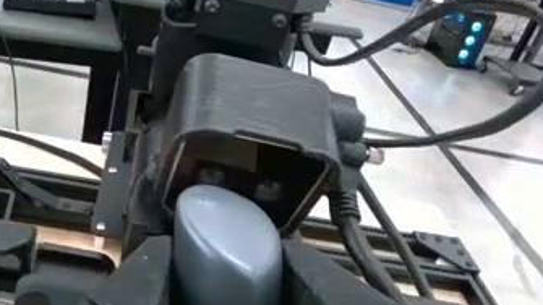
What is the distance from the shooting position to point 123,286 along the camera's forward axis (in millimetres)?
77

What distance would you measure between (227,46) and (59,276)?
10.6cm

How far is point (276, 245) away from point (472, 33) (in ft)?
17.106

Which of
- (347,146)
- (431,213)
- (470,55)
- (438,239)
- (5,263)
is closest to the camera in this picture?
(5,263)

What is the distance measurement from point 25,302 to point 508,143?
3.944 meters

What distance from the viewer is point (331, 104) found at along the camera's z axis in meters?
0.167

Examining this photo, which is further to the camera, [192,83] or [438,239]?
[438,239]

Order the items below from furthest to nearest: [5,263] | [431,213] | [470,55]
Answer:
[470,55]
[431,213]
[5,263]

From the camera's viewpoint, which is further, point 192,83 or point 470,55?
point 470,55

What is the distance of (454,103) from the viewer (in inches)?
164.17

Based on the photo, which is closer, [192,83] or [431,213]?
[192,83]

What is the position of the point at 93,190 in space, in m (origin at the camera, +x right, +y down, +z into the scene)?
(-0.202, 0.043, 0.572)

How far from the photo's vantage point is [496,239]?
263.1cm

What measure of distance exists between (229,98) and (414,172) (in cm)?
295.9

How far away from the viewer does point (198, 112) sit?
0.147 m

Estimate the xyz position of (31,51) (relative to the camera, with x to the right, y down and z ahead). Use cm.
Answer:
(-39.2, -16.8, 81.3)

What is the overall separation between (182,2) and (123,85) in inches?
28.97

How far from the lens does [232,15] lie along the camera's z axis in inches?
7.75

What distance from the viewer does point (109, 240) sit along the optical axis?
21.12 inches

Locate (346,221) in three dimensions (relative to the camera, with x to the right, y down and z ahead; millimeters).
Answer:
(24, 24, 187)

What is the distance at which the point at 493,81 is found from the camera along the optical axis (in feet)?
16.375

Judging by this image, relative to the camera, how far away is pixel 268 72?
16.4 centimetres

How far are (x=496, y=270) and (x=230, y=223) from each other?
254.6 centimetres
